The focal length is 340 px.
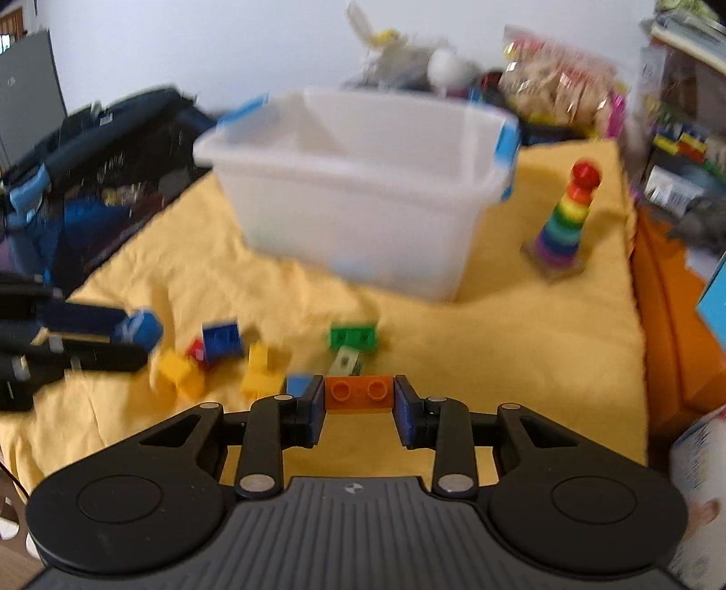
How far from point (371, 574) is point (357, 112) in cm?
39.4

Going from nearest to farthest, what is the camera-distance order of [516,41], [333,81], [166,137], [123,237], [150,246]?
1. [150,246]
2. [516,41]
3. [123,237]
4. [333,81]
5. [166,137]

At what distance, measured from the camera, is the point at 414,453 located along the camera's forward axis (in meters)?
0.206

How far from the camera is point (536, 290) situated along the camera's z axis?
303mm

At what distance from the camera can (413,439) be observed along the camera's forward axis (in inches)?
3.67

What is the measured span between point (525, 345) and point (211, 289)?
297mm

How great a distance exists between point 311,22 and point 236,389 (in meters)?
0.838

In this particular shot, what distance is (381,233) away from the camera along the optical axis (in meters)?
0.251

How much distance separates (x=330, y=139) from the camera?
37.7 centimetres

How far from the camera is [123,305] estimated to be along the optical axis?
1.000ft

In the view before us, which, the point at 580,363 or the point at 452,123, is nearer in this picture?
the point at 580,363

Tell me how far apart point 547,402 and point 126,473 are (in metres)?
0.255

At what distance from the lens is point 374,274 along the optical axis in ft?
0.962

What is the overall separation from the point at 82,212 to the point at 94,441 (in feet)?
2.483

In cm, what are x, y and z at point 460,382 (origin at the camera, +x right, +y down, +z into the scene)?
(7.5, 5.7, 23.8)

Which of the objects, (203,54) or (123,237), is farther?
(203,54)

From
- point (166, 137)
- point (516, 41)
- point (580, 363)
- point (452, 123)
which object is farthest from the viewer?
point (166, 137)

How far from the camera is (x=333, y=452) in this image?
21.0cm

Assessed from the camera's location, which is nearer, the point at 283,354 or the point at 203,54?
the point at 283,354

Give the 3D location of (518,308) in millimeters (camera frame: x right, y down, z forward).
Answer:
(145, 3, 285)

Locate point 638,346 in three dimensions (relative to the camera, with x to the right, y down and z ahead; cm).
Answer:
(25.9, 3.8, 23.3)

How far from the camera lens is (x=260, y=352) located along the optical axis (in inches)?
9.94

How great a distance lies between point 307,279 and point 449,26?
2.065 ft
